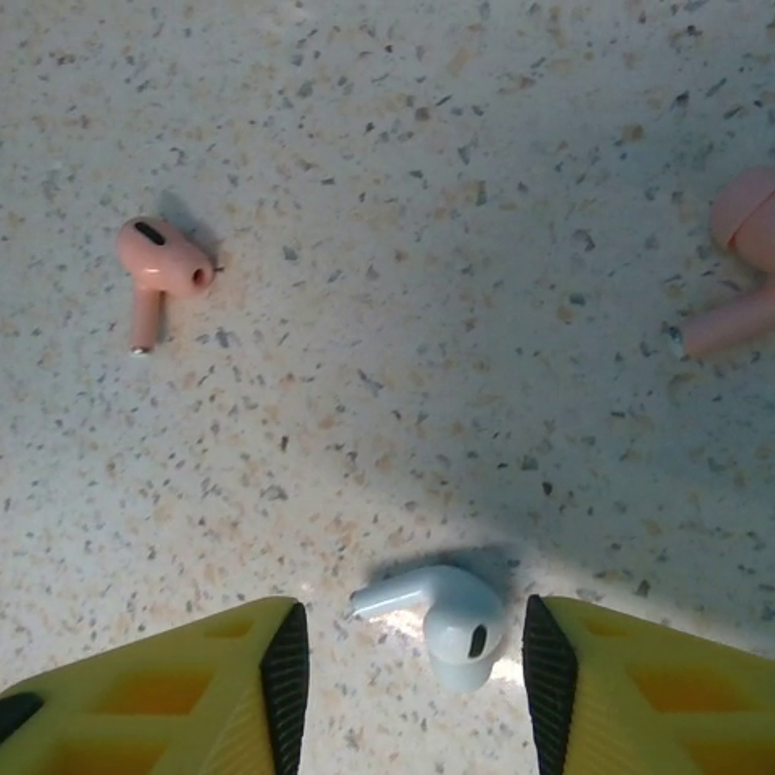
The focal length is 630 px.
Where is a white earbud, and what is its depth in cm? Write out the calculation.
Location: (462, 625)
Edge pixels: (394, 578), (494, 657)
Size in the image = sqrt((494 - 394)^2 + (657 - 578)^2) = 127 px
True size ≈ 2.5 cm
Depth = focal length * true size / size in the image = 630 * 2.5 / 127 = 12.4 cm
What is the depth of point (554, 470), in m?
0.118
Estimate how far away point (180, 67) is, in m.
0.150
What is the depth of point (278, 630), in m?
0.077
